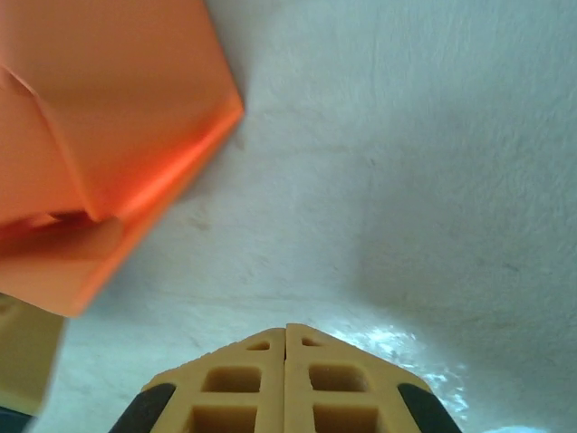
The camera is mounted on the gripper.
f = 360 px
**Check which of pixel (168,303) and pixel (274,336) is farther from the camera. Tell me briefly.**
pixel (168,303)

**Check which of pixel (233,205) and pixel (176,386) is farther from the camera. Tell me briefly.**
pixel (233,205)

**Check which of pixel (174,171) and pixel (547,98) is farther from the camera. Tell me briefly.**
pixel (174,171)

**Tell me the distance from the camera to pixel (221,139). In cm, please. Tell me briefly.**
About 12.1 centimeters from the camera.

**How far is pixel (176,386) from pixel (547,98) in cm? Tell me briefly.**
9.5 centimeters

